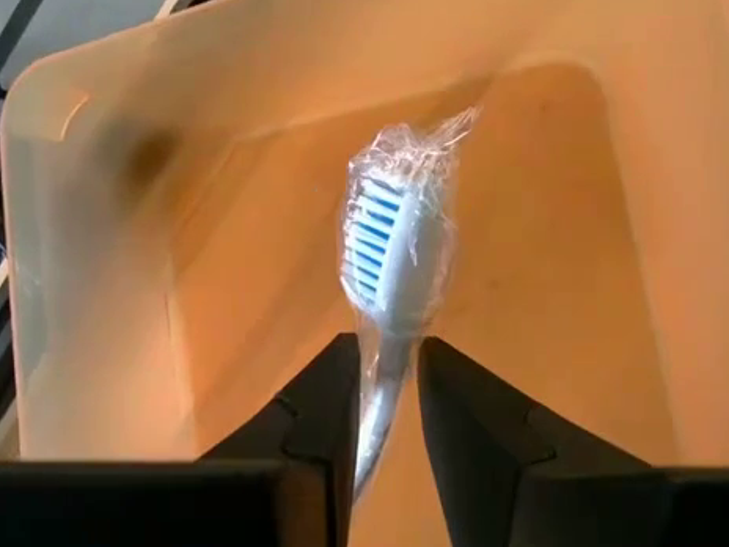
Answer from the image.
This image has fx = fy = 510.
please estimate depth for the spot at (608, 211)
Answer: 16.6 cm
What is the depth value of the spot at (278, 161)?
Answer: 19.8 cm
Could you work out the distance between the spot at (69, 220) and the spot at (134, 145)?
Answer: 3.7 cm
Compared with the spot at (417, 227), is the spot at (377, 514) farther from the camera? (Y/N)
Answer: Y
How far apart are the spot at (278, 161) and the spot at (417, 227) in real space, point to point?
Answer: 11.1 cm
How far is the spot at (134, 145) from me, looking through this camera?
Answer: 19.2 cm
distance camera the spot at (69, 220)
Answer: 18.2 cm
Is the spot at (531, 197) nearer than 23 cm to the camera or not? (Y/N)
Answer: Y
